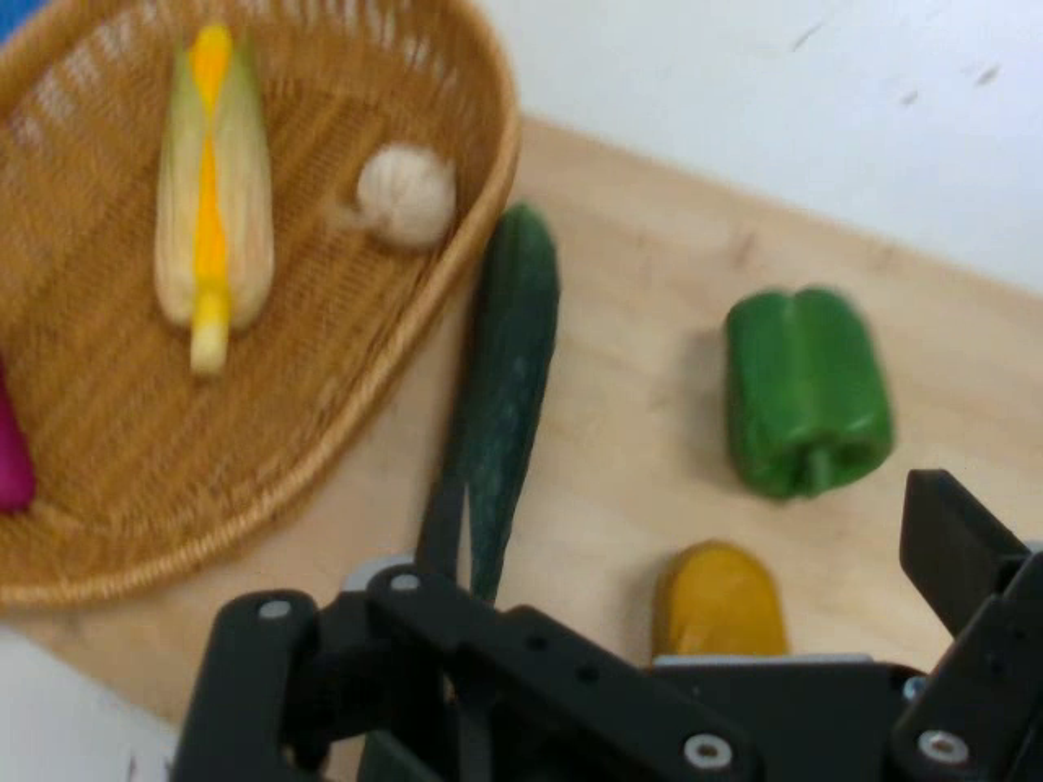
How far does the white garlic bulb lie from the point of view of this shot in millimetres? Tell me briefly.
Close to 467 millimetres.

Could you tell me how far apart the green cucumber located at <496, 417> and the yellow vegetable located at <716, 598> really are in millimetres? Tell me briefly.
Somewhere around 120 millimetres.

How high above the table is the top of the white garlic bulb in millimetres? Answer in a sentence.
Its top is 58 millimetres up.

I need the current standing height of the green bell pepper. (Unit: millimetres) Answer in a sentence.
Its top is 63 millimetres up.

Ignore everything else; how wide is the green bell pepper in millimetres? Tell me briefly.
Just about 62 millimetres.

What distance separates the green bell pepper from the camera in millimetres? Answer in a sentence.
The green bell pepper sits about 392 millimetres away.

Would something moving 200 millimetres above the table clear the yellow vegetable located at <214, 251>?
Yes

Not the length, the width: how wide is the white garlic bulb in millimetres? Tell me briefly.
48 millimetres

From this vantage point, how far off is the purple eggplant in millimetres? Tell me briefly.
437 millimetres or so.

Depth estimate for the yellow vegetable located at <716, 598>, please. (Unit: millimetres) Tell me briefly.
370 millimetres from the camera.

